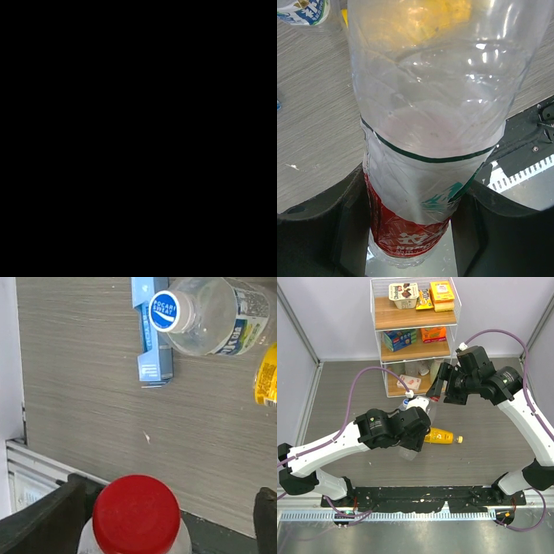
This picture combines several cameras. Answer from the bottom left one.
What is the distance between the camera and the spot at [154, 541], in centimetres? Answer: Around 12.7 cm.
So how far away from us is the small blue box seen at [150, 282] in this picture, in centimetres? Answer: 48.9 cm from the camera.
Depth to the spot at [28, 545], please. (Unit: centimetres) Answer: Approximately 9.5 cm.
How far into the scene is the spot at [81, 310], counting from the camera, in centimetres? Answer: The camera is 62.4 cm from the spot at [81, 310].
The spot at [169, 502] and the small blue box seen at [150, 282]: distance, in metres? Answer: roughly 0.407 m
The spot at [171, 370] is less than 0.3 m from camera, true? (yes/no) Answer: no
